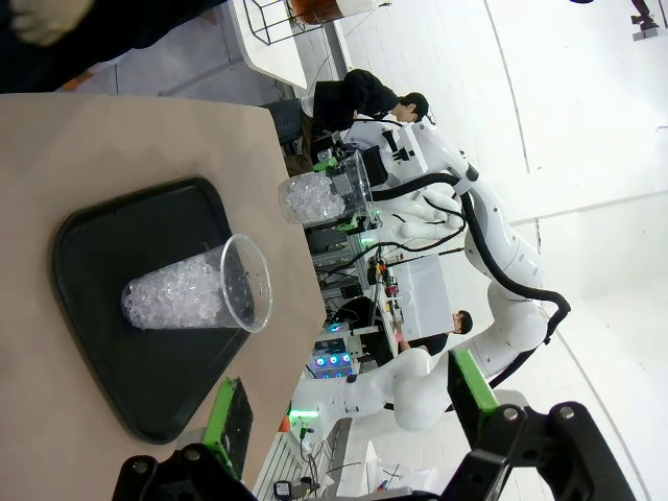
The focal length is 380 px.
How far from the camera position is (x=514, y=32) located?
123.66 inches

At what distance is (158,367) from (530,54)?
14.219 ft

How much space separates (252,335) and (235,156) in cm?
33.9

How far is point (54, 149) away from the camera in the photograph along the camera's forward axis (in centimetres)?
27.8

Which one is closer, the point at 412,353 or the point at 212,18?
the point at 412,353

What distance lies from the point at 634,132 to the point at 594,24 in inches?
53.02

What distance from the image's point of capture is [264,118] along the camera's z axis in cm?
85.6

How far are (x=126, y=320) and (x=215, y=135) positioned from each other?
383mm

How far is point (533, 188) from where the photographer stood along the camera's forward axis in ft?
12.63

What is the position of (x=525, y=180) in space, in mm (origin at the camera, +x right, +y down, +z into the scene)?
(2051, -1032, 3824)

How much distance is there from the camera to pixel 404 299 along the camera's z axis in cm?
275.4

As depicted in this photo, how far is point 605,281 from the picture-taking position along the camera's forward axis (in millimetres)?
4152

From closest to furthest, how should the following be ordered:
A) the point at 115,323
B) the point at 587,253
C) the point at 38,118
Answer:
the point at 38,118 < the point at 115,323 < the point at 587,253

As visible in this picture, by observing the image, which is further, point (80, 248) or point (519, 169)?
point (519, 169)

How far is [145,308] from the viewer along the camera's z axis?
0.34m

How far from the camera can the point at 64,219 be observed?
0.29 metres

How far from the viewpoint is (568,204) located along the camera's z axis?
3.84m

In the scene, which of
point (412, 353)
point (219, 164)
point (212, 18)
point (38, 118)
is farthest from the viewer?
point (212, 18)

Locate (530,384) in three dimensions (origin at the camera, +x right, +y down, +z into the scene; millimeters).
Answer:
(1950, 1177, 3474)

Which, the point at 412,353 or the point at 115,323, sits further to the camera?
the point at 412,353

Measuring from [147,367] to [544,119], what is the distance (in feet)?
14.19

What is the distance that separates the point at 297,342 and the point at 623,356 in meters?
3.98

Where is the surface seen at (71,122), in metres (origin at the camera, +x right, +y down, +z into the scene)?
(-0.284, -0.155, 0.298)
